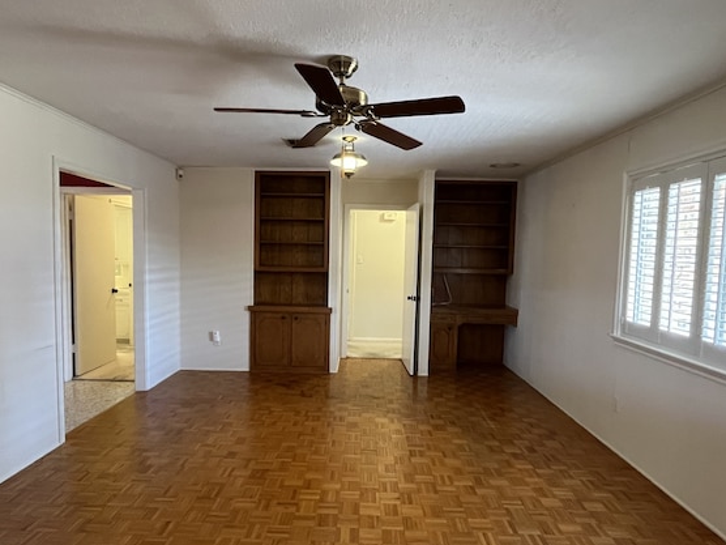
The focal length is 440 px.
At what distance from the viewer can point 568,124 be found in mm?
3200

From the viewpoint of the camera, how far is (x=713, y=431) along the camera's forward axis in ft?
7.67

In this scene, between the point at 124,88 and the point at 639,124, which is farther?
the point at 639,124

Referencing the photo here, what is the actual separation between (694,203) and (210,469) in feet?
10.9

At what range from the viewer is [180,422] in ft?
11.7

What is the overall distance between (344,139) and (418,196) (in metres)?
2.52

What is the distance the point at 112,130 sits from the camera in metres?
3.54

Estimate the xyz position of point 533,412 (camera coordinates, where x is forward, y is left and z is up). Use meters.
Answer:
(4.03, -1.54, -1.27)

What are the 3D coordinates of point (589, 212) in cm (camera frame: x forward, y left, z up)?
(375, -189, 50)

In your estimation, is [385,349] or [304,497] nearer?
[304,497]

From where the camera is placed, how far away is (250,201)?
510 cm

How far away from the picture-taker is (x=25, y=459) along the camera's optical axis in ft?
9.07

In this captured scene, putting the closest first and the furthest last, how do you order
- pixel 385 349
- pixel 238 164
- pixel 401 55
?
pixel 401 55 < pixel 238 164 < pixel 385 349

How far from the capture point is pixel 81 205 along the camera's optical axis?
4.74m

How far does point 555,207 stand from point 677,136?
1713 mm

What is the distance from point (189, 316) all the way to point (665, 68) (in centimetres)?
479

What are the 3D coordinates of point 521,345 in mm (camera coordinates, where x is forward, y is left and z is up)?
(5251, -1869, -867)

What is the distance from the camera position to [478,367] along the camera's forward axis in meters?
5.59

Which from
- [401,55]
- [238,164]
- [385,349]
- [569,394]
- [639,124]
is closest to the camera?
[401,55]

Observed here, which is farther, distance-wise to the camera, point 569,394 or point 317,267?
point 317,267

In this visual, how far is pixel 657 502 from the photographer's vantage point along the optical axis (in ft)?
8.37

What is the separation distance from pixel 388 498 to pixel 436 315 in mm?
2946

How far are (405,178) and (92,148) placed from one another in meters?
3.43
